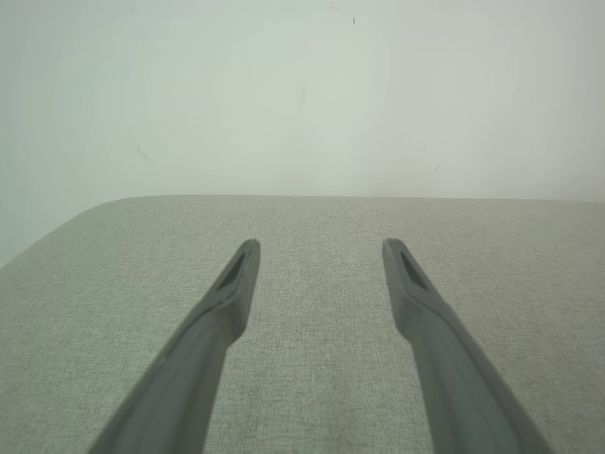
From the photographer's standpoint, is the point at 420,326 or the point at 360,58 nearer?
the point at 420,326

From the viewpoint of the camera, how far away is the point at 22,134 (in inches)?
24.85

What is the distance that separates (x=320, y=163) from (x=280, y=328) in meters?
0.459

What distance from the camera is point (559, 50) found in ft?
1.715

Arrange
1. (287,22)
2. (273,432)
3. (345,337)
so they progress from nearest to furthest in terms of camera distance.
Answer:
(273,432) < (345,337) < (287,22)

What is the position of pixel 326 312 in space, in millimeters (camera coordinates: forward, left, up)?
(248, -20, -71)

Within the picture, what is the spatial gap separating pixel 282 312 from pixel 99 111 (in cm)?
59.9

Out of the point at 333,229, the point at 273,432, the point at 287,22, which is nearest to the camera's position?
the point at 273,432

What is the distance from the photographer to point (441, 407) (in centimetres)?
6.1

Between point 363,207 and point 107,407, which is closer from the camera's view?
point 107,407

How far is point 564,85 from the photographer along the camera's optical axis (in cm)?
54.7

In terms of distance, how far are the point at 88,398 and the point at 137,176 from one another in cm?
55.6

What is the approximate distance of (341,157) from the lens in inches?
24.91

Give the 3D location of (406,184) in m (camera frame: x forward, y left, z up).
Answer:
(0.652, -0.223, 0.091)

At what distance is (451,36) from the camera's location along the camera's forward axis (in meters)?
0.527

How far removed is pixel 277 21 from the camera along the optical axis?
53.4 cm

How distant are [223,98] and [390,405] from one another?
57.8 cm

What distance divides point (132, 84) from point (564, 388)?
739 mm

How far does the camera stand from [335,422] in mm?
179

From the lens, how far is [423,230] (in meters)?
0.361

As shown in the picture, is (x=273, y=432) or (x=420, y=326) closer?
(x=420, y=326)

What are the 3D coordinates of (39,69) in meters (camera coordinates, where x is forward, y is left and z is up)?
(0.576, 0.490, 0.295)

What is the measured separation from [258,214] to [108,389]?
25.1cm
